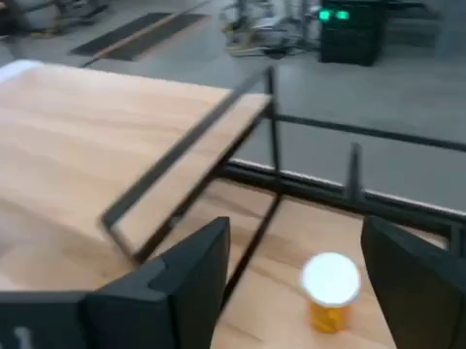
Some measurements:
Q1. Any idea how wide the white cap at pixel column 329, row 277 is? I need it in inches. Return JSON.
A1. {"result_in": 1.8}

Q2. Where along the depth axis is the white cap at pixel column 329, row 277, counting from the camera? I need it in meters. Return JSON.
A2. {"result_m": 0.250}

